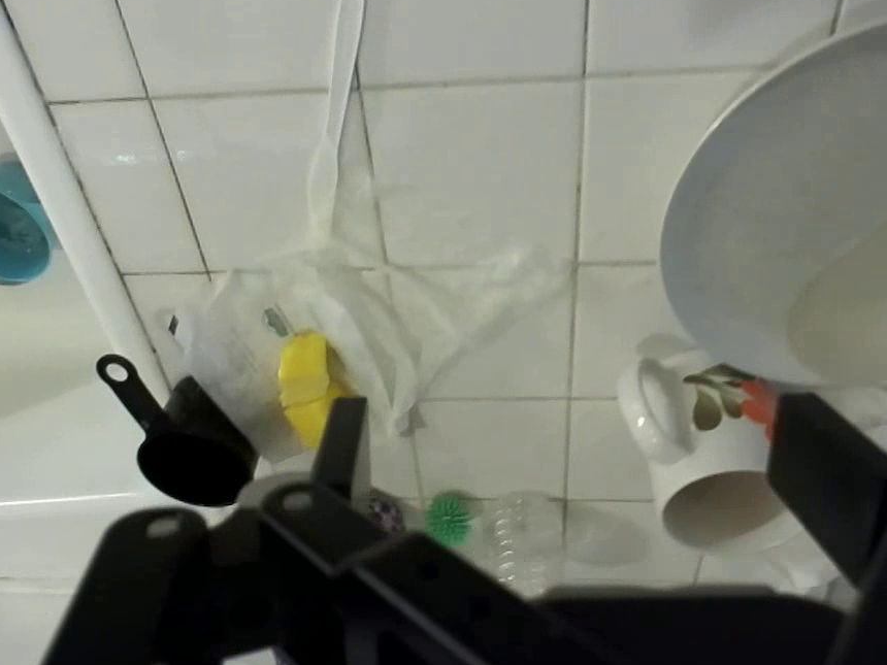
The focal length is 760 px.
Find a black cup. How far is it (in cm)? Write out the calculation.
Pixel: (193, 455)
Endpoints: (137, 457), (207, 395)
Size in pixels = √((207 − 137)² + (457 − 395)²) = 94 px
True size ≈ 6.3 cm
Distance = focal length × true size ÷ size in pixels = 760 × 6.3 ÷ 94 = 50.9 cm
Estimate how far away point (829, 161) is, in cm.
37.5
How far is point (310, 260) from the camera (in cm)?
44.4
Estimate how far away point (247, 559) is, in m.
0.110
